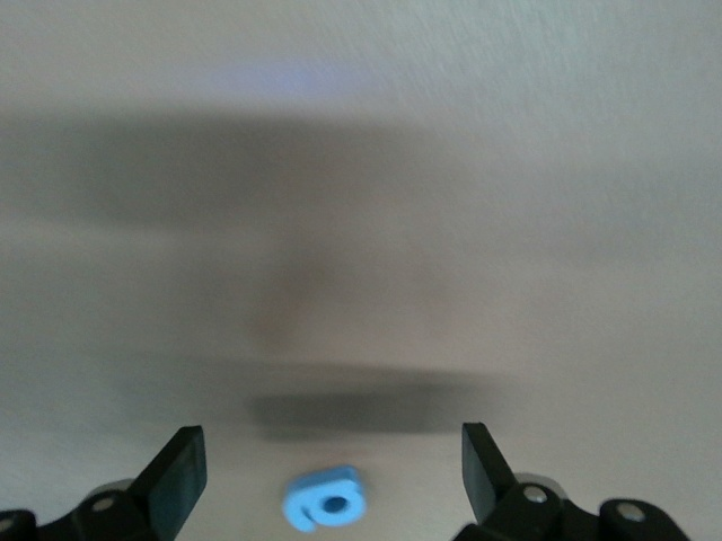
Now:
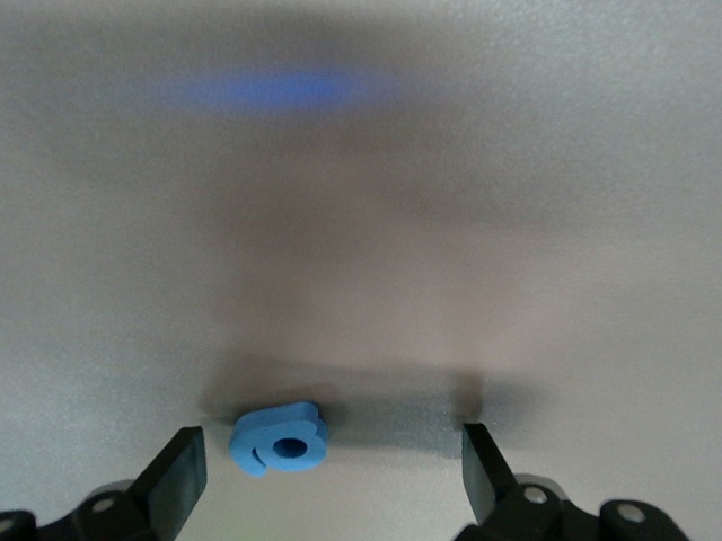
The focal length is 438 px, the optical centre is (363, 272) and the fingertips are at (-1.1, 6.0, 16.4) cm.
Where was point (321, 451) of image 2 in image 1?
[361, 505]
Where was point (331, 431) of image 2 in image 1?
[367, 488]
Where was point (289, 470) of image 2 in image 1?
[335, 524]
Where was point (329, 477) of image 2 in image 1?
[370, 525]
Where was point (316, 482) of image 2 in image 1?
[359, 531]
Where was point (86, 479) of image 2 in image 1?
out of view
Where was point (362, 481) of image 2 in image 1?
[396, 525]
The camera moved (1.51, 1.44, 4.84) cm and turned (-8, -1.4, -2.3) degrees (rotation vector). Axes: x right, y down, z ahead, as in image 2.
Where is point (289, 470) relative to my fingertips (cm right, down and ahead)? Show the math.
Match in image 1: (335, 524)
Lens distortion: small
With the camera's turn undone = (335, 524) rotated by (8, 1.4, 2.3) degrees = (339, 447)
Shift in x = 339 - 289 = 50 px
Pixels from centre = 339 - 363 = -24 px
Depth = (focal length × move right - pixels from centre × move ahead) / shift = (438 × 1.51 - (-24) × 4.84) / 50 = (661.38 - (-116.16)) / 50 = 777.54 / 50 = 15.6 cm
Right of the camera = (x - centre x) × depth / focal length = (289 - 363) × 15.6 / 438 = -2.6 cm
Down from the camera = (y - centre y) × depth / focal length = (470 - 272) × 15.6 / 438 = 7.1 cm
Offset = (right, down, depth) - fingertips = (-2.6, 7.1, 15.6) - (-1.1, 6.0, 16.4) = (-1.5, 1.1, -0.8) cm
Between the fingers? yes
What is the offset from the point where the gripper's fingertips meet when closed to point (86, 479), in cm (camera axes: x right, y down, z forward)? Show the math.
Match in image 1: out of view, so can't triangulate
Depth by eye ≈ 16.4 cm
Right of the camera ≈ -10.5 cm
Down from the camera ≈ 7.9 cm
Offset = (right, down, depth) - fingertips = (-10.5, 7.9, 16.4) - (-1.1, 6.0, 16.4) = (-9.4, 1.9, 0.0) cm
Between the fingers? no
